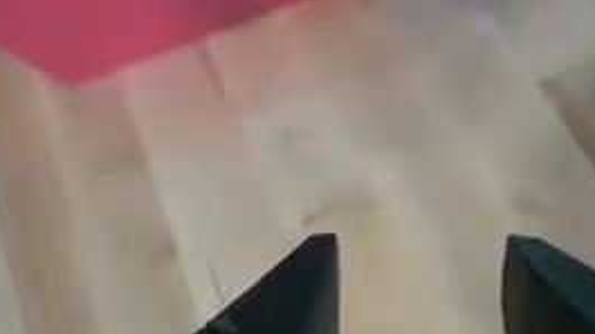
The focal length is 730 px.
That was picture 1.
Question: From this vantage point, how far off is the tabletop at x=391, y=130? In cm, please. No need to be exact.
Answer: around 33cm

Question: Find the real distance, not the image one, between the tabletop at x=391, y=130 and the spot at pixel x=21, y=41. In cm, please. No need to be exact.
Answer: around 18cm

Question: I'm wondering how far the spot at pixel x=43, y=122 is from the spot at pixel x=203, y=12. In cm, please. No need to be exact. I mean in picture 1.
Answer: around 10cm

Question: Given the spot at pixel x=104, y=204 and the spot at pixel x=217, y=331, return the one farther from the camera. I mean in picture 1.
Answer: the spot at pixel x=104, y=204

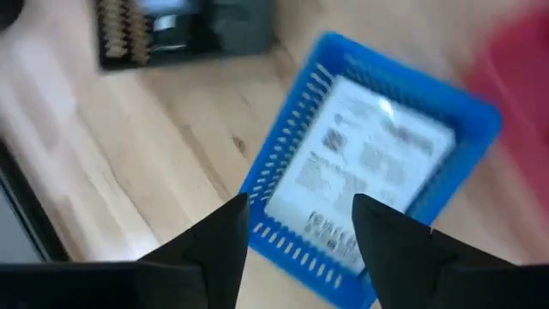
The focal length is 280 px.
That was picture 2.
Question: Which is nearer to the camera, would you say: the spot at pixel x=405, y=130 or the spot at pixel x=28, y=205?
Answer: the spot at pixel x=405, y=130

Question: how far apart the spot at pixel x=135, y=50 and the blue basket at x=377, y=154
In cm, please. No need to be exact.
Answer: around 22cm

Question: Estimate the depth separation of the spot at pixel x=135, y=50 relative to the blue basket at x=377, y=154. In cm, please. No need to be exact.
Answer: around 6cm

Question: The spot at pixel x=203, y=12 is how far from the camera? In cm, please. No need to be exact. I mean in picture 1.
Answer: around 36cm

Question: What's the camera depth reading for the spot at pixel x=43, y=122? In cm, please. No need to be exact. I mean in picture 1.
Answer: around 38cm

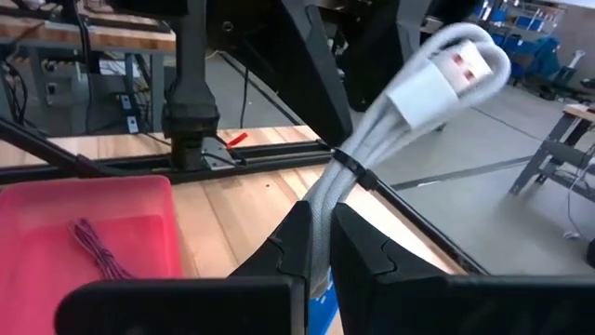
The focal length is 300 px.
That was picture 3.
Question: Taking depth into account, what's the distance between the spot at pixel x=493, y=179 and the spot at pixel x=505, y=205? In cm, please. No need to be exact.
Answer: around 43cm

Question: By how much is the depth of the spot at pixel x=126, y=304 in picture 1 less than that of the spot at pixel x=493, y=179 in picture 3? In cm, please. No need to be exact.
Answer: 254cm

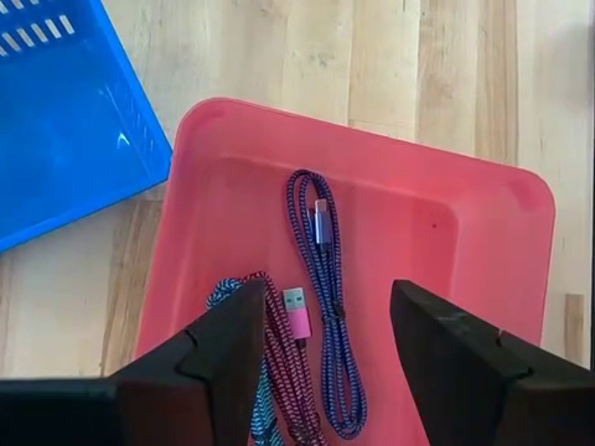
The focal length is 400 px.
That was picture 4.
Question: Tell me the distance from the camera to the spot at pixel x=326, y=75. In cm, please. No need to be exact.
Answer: around 25cm

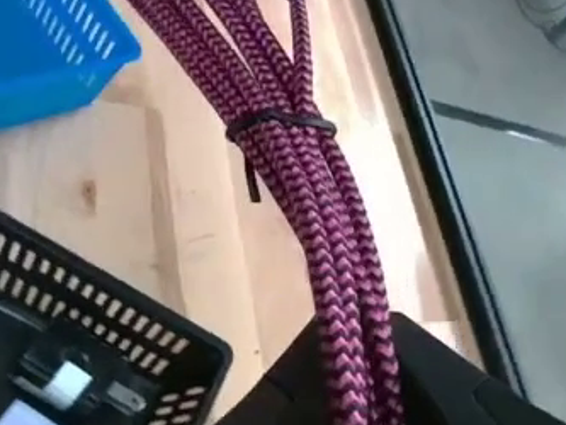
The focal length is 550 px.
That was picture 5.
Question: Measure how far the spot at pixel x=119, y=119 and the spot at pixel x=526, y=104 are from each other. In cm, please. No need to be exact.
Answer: around 259cm

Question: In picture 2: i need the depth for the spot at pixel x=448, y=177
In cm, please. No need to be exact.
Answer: around 16cm

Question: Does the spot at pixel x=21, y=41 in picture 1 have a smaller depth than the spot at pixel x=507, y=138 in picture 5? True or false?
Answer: true

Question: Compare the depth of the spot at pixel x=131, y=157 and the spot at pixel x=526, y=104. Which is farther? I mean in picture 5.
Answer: the spot at pixel x=526, y=104

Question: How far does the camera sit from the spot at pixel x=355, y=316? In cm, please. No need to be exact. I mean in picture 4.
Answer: around 25cm

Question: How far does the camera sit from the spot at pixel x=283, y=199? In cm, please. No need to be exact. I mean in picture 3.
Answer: around 57cm

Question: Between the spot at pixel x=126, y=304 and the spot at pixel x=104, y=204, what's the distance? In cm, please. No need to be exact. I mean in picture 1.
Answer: around 5cm

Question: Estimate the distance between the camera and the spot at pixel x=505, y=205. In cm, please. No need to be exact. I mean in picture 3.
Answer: around 251cm

